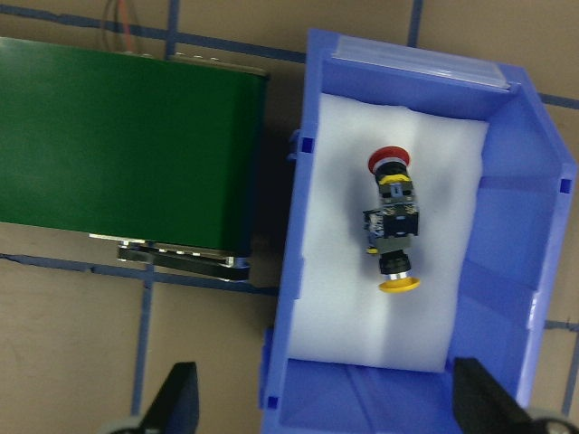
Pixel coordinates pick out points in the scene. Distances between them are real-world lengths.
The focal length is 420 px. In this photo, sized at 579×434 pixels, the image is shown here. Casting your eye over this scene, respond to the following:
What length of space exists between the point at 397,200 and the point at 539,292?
5.10 inches

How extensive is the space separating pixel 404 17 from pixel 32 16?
14.10 inches

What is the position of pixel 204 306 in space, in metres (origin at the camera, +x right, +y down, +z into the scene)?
(-0.090, 0.091, 0.437)

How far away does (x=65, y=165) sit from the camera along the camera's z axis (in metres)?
0.346

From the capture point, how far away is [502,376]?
345 millimetres

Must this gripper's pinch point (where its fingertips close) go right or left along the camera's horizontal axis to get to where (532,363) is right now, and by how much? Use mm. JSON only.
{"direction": "right", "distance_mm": 176}

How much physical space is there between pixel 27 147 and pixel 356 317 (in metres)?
0.331

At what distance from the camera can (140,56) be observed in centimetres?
34.0

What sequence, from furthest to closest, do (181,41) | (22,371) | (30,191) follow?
(22,371), (181,41), (30,191)

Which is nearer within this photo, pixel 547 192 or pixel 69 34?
pixel 547 192

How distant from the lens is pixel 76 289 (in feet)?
1.405

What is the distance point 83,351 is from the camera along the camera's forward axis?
437 mm

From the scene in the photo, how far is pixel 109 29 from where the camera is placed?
0.401 meters

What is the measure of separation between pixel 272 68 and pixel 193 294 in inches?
9.52

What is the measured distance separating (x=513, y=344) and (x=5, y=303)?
47.9cm

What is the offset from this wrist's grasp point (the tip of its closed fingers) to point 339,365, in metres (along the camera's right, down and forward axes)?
(0.037, 0.091, 0.262)

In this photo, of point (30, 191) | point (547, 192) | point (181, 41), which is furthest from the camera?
point (181, 41)

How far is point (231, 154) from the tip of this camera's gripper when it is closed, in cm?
23.1

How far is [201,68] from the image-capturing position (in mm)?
343

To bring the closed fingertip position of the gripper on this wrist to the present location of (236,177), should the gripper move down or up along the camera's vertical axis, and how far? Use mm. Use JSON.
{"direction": "up", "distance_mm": 92}

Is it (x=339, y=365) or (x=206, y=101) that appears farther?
(x=339, y=365)

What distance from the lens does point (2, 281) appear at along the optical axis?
16.69 inches

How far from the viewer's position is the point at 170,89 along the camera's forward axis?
1.131 feet

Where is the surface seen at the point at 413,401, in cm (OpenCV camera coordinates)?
(11.2, 16.6, 38.0)

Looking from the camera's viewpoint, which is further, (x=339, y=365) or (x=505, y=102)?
(x=339, y=365)

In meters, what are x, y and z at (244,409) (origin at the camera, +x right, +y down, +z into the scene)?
(-0.049, 0.206, 0.453)

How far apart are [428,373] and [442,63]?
301 mm
